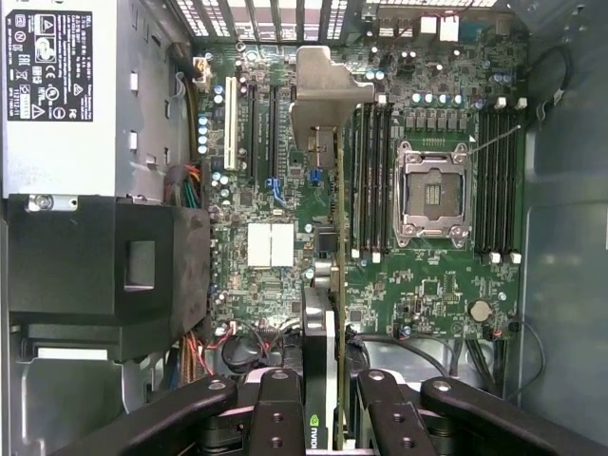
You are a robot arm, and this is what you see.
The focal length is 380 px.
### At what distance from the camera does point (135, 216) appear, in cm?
around 22.9 centimeters

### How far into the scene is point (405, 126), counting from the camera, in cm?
around 36.4 centimeters

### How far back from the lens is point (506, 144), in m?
around 0.363 meters

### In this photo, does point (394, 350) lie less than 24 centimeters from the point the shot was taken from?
no

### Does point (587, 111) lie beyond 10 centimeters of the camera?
yes

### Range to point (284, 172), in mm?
around 365 millimeters

